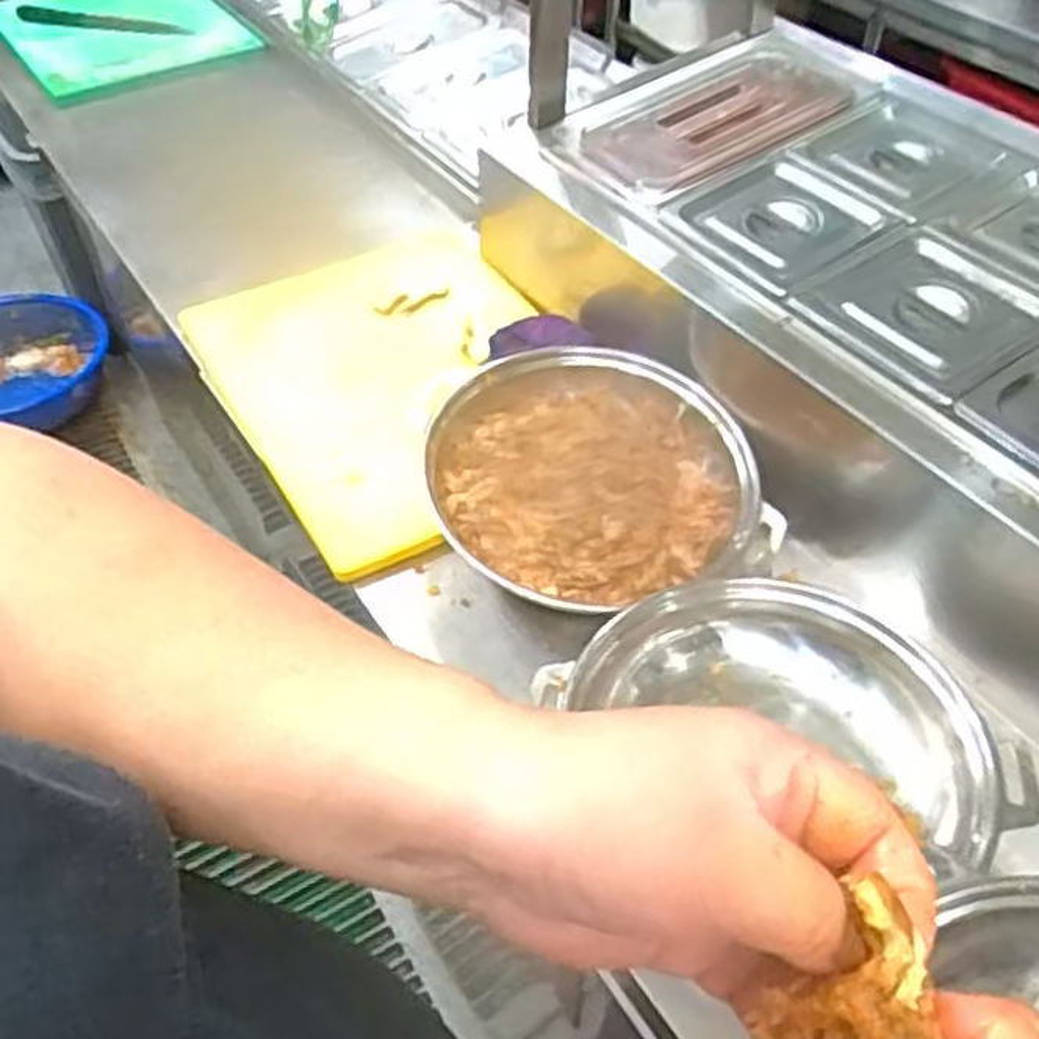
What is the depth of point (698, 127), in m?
1.058
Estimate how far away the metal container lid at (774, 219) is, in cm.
91.8
